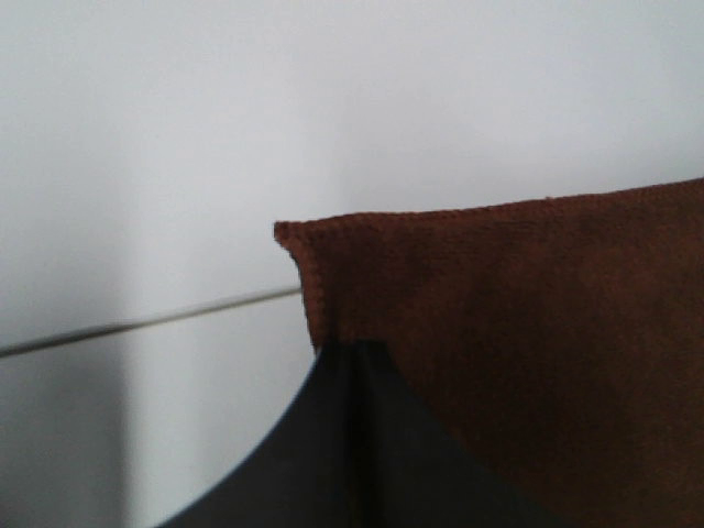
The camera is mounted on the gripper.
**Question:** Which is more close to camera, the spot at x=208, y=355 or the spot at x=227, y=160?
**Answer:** the spot at x=208, y=355

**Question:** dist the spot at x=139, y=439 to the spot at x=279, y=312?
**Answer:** about 7.2 cm

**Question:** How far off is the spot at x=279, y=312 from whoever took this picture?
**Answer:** about 23.1 cm

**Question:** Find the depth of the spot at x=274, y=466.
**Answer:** about 7.2 cm

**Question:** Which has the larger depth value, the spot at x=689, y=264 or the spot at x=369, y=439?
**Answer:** the spot at x=689, y=264

